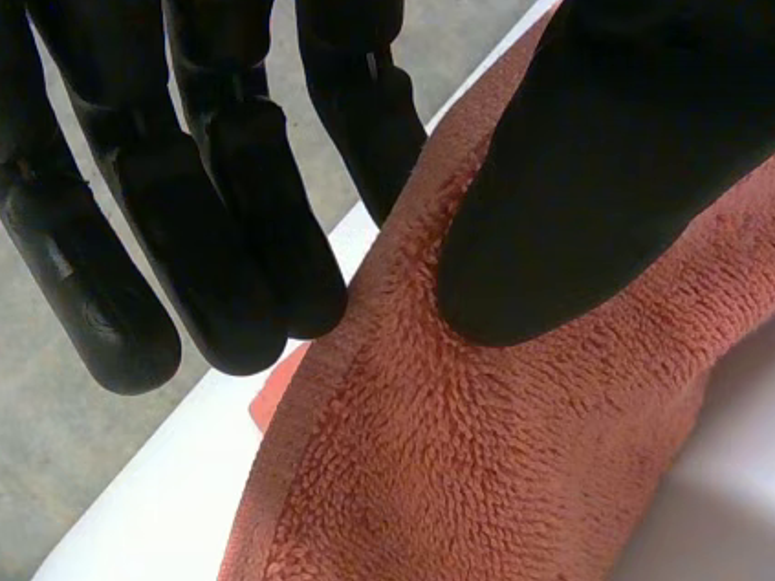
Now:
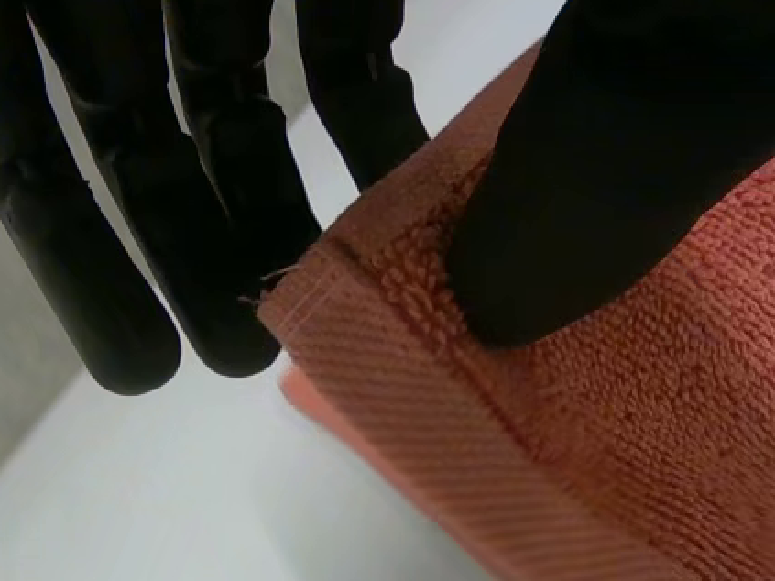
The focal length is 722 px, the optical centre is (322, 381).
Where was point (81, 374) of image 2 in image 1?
[144, 446]
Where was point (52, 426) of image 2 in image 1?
[112, 497]
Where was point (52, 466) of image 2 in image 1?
[105, 539]
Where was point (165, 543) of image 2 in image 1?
out of view
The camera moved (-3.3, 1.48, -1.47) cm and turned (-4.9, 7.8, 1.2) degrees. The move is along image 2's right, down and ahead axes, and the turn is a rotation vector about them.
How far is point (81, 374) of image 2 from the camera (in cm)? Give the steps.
Same point in image 1: (144, 446)
Lens distortion: small
Without the rotation = (144, 446) rotated by (4.9, -7.8, -1.2) degrees = (37, 390)
Disparity in x = 37 - 81 = -44 px
Pixels from centre = 37 - 322 = -285 px
Depth = (focal length * move right - pixels from centre * move ahead) / disparity = (722 * (-3.3) - (-285) * (-1.47)) / (-44) = (-2382.6 - 418.95) / (-44) = -2801.55 / (-44) = 63.7 cm
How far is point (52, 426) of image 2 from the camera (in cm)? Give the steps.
Same point in image 1: (112, 497)
Lens distortion: small
Without the rotation = (112, 497) rotated by (4.9, -7.8, -1.2) degrees = (5, 444)
Disparity in x = 5 - 52 = -47 px
Pixels from centre = 5 - 322 = -317 px
Depth = (focal length * move right - pixels from centre * move ahead) / disparity = (722 * (-3.3) - (-317) * (-1.47)) / (-47) = (-2382.6 - 465.99) / (-47) = -2848.59 / (-47) = 60.6 cm
